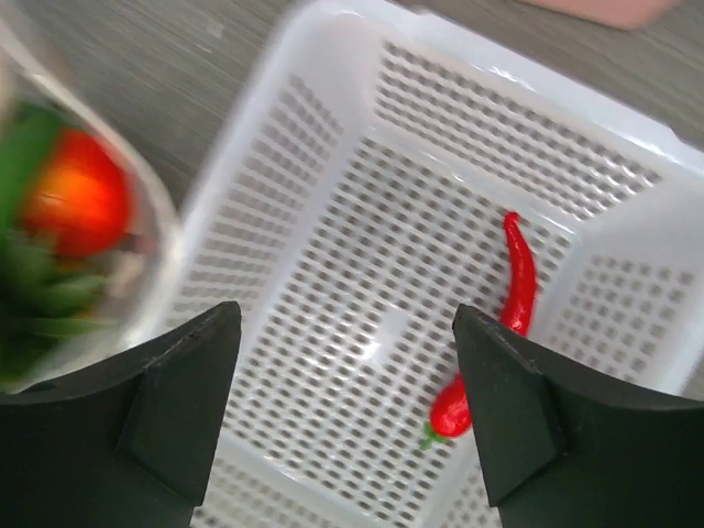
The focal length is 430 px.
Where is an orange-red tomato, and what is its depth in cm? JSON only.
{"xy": [77, 198], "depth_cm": 24.0}
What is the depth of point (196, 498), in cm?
11.0
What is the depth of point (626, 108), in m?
0.21
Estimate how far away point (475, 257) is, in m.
0.32
